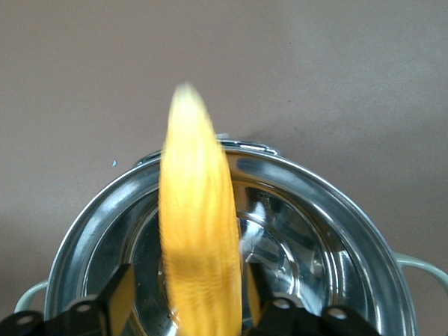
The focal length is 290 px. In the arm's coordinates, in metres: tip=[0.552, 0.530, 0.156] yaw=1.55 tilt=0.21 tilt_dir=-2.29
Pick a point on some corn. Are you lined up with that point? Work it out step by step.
Corn: pixel (198, 234)
Going straight down, the gripper lands at: (196, 266)
Gap right in the picture ≈ 0.003 m
Gap up in the picture ≈ 0.020 m
Picture right, in the arm's axes = (cos(yaw), sin(yaw)) = (cos(1.55), sin(1.55)) = (0.021, 1.000)
Picture up, in the arm's axes = (-sin(yaw), cos(yaw)) = (-1.000, 0.021)
Move = gap right × picture right + gap up × picture up = 0.003 × (0.021, 1.000) + 0.020 × (-1.000, 0.021) = (-0.020, 0.003) m
New position = tip + move = (0.552, 0.530) + (-0.020, 0.003) = (0.532, 0.533) m
Length of the move = √((-0.020)² + 0.003²) = 0.02022 m
Lined up (within 0.02 m)? 0.02022 ≥ 0.02, so no
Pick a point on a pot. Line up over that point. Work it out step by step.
Pot: pixel (329, 194)
Going straight down, the gripper lands at: (196, 266)
Gap right in the picture ≈ 0.081 m
Gap up in the picture ≈ 0.043 m
Picture right, in the arm's axes = (cos(yaw), sin(yaw)) = (cos(1.55), sin(1.55)) = (0.021, 1.000)
Picture up, in the arm's axes = (-sin(yaw), cos(yaw)) = (-1.000, 0.021)
Move = gap right × picture right + gap up × picture up = 0.081 × (0.021, 1.000) + 0.043 × (-1.000, 0.021) = (-0.041, 0.082) m
New position = tip + move = (0.552, 0.530) + (-0.041, 0.082) = (0.511, 0.612) m
Length of the move = √((-0.041)² + 0.082²) = 0.092 m
Already lined up (within 0.02 m)? 0.092 ≥ 0.02, so no
